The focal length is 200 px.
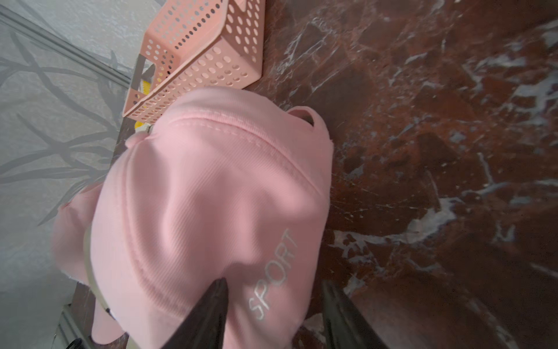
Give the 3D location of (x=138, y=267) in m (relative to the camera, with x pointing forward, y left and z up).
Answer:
(0.084, 0.058, -0.037)

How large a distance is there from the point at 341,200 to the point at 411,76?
11.4 cm

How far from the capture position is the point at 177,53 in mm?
465

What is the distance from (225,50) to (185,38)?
28.5cm

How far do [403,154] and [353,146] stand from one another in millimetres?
40

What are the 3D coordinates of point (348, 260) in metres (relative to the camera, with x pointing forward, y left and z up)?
(0.160, -0.062, -0.065)

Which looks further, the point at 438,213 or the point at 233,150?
the point at 438,213

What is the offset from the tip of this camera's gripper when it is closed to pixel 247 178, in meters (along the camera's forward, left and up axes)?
(0.006, 0.014, 0.049)

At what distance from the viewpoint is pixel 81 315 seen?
1.630 ft

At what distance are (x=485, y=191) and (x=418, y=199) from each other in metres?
0.035

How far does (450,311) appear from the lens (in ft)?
0.394

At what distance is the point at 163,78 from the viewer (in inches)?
17.47

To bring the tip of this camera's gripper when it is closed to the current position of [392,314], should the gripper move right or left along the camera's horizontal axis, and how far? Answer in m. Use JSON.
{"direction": "right", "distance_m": 0.083}

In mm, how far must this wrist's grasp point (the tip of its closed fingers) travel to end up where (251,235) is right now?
26

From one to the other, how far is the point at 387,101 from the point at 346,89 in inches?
1.68

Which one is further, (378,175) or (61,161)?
(61,161)

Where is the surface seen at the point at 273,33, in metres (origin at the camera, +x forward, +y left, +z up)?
(0.289, -0.002, 0.195)

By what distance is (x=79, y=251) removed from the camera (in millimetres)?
296

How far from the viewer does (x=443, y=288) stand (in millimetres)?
124

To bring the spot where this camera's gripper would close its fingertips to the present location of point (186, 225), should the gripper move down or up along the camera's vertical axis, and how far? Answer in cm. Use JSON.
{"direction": "up", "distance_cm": 2.9}

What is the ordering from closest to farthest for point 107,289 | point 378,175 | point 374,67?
point 107,289, point 378,175, point 374,67

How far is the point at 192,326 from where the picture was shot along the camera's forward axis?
0.066 metres

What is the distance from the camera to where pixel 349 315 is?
69 mm

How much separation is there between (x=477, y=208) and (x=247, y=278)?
148mm

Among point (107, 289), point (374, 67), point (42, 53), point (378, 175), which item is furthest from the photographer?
point (42, 53)

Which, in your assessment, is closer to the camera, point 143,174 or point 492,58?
point 143,174

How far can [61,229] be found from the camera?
300 millimetres
